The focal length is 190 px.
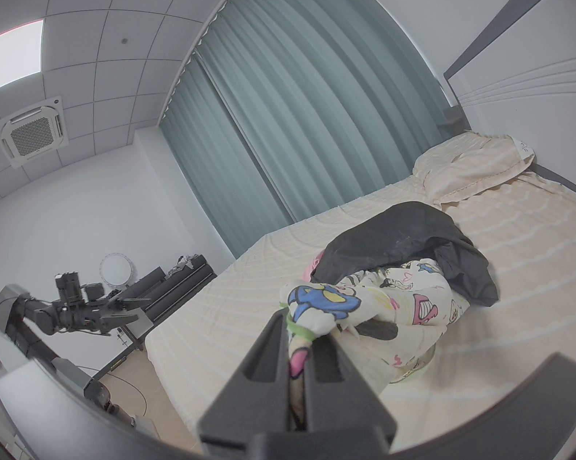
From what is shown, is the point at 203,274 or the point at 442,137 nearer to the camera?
the point at 442,137

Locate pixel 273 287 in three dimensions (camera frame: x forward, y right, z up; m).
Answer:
(0.794, -0.064, -0.248)

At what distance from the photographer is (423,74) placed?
88.2cm

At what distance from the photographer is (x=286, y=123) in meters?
1.554

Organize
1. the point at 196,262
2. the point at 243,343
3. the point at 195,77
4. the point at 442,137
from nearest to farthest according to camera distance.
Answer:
the point at 243,343 < the point at 442,137 < the point at 195,77 < the point at 196,262

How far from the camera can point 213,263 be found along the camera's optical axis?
113.99 inches

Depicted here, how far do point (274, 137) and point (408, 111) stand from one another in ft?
3.946

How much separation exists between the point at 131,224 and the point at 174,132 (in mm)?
1606

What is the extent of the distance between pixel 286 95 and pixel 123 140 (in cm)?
298.3

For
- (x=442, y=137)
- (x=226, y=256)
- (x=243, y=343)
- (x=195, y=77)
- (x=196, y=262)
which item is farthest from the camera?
(x=226, y=256)

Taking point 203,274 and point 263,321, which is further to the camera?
point 203,274

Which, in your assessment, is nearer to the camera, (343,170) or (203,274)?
(343,170)

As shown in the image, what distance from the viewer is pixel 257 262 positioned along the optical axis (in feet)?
4.058

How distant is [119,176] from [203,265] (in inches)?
81.51

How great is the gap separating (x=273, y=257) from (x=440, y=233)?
92.3 cm

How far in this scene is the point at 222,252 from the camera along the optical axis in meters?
3.037

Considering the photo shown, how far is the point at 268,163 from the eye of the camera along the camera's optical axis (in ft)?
6.139

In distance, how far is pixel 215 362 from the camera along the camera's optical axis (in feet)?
1.667

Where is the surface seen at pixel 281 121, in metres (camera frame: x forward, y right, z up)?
(1.562, -0.059, 0.999)

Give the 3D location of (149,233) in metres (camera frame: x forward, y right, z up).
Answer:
(2.589, -2.206, -0.102)

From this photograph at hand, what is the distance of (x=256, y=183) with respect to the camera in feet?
6.822

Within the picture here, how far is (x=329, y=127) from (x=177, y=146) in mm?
2511

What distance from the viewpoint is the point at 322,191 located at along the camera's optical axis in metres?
1.720
